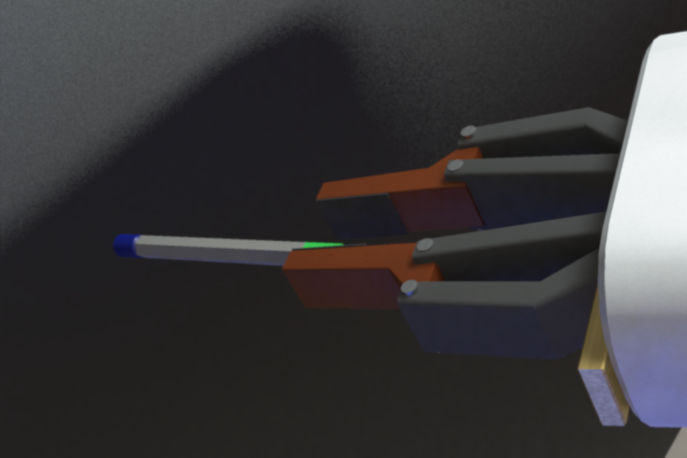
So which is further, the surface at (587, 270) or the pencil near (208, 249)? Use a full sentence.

For the surface at (587, 270) versus the pencil near (208, 249), the deeper object is the pencil near (208, 249).

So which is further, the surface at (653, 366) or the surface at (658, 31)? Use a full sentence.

For the surface at (653, 366) versus the surface at (658, 31), the deeper object is the surface at (658, 31).

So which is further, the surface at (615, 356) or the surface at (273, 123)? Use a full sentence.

For the surface at (615, 356) versus the surface at (273, 123), the deeper object is the surface at (273, 123).

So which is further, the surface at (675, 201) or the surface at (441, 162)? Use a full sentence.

For the surface at (675, 201) versus the surface at (441, 162), the deeper object is the surface at (441, 162).

